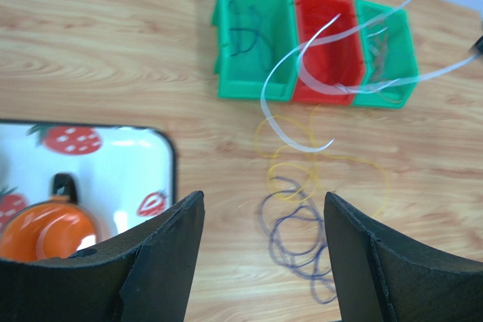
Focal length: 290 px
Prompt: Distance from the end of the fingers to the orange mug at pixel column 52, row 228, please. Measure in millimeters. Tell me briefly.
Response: Close to 328 mm.

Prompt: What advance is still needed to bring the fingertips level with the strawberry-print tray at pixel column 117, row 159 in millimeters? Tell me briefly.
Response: 175 mm ahead.

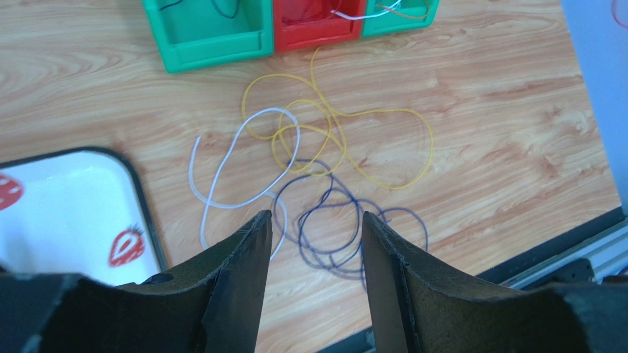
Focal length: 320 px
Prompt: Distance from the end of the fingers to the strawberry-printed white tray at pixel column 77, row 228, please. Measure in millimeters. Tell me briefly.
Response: Close to 288 mm.

